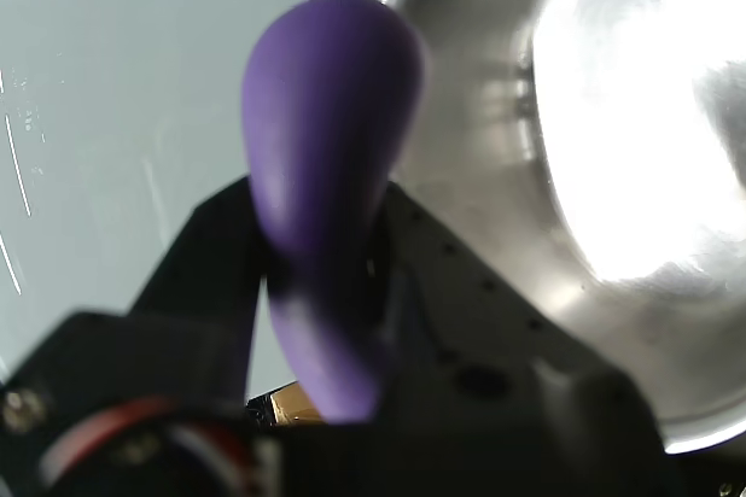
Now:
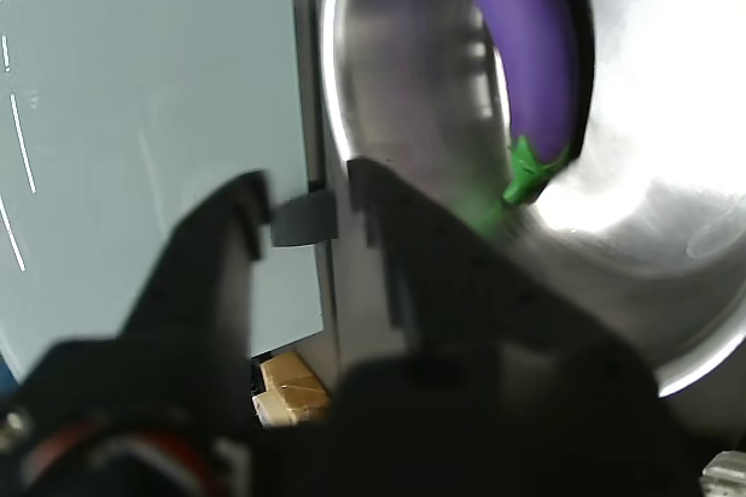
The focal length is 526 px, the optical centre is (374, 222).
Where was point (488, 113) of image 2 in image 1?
[529, 156]
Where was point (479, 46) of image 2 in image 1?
[521, 82]
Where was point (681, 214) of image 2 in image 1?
[724, 251]
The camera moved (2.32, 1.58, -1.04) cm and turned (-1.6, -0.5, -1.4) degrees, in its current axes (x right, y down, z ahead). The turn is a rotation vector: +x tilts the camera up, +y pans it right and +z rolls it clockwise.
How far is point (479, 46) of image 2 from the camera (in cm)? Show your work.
Match in image 1: (521, 82)
Lens distortion: too large to triangulate
Depth by eye ≈ 25.7 cm
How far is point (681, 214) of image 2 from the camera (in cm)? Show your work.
Match in image 1: (724, 251)
Lens distortion: too large to triangulate
Depth by eye ≈ 20.1 cm
